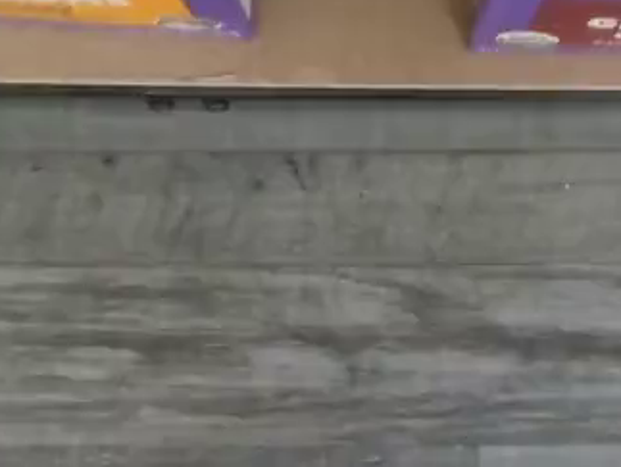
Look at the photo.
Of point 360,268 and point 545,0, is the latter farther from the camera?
no
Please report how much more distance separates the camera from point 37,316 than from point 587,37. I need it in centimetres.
approximately 10.8 cm
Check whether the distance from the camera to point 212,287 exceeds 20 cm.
yes
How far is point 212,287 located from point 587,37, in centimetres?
approximately 18.9 cm
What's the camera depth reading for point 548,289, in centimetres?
approximately 47.7 cm
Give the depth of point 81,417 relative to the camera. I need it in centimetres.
approximately 48.4 cm
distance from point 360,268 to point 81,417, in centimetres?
approximately 13.1 cm
